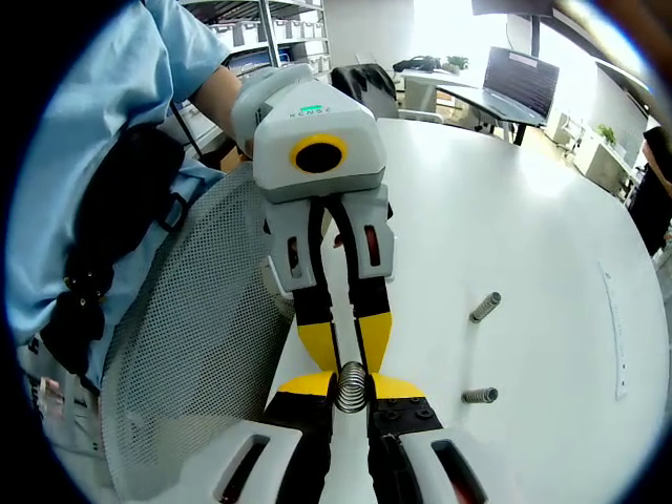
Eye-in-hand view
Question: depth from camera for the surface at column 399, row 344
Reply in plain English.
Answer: The camera sees the surface at column 399, row 344 at a depth of 23.1 cm.

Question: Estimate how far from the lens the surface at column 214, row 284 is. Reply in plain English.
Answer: The surface at column 214, row 284 is at a depth of 22.5 cm.

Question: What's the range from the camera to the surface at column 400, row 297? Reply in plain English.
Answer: By my estimate, the surface at column 400, row 297 is 26.3 cm from the camera.

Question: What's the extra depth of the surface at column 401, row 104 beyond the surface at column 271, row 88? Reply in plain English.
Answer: Depth-wise, the surface at column 401, row 104 exceeds the surface at column 271, row 88 by 251.7 cm.

